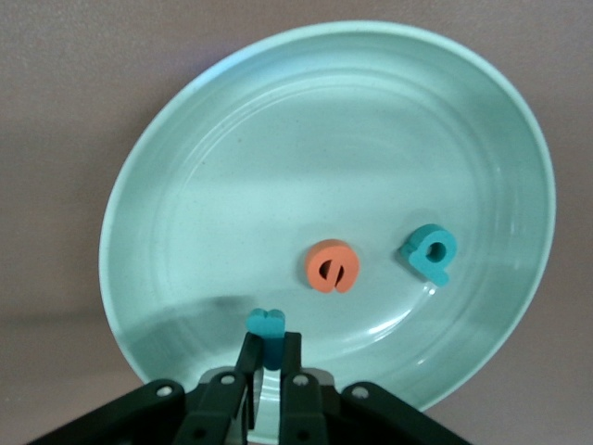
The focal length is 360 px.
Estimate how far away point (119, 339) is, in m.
0.142
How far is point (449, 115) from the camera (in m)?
0.152
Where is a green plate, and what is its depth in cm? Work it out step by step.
Location: (278, 139)
Edge pixels: (112, 190), (554, 230)
Size in pixels = √((554 - 112)² + (230 - 190)²) = 444 px
Actual size ≈ 18.8 cm
Depth = focal length × actual size / size in pixels = 360 × 18.8 / 444 = 15.2 cm
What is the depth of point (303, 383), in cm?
11.6
